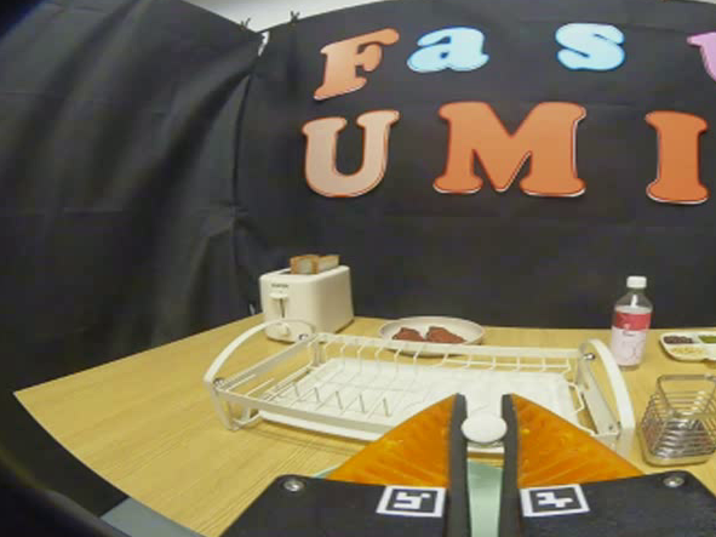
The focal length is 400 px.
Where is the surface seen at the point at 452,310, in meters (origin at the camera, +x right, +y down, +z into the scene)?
(0.214, 0.113, 0.888)

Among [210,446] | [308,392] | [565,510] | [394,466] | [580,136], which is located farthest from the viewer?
[580,136]

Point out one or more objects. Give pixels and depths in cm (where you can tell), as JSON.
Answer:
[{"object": "white toaster", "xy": [305, 297], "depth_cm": 71.0}, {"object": "metal mesh basket", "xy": [689, 421]}, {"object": "clear bottle", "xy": [630, 321]}, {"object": "spoon", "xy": [482, 428]}, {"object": "white wire dish rack", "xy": [365, 380]}, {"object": "round plate", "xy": [430, 331], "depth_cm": 75.6}]

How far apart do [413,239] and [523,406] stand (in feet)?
2.65

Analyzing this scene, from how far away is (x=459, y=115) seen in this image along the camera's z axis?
0.83 metres

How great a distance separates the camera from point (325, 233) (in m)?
1.03

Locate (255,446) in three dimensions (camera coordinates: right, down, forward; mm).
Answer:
(-125, 215, 383)

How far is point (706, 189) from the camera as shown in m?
0.59

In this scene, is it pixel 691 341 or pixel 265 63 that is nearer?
pixel 691 341

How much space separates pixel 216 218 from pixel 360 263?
0.47 m

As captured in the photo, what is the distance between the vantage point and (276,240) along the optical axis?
43.44 inches

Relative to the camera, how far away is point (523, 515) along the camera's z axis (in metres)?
0.06

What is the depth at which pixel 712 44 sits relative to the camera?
50.6cm

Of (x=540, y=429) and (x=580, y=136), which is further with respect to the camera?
(x=580, y=136)

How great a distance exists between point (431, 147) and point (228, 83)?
710mm

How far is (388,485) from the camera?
77 mm

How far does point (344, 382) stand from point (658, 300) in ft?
2.21

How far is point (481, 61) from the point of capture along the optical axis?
0.79 metres
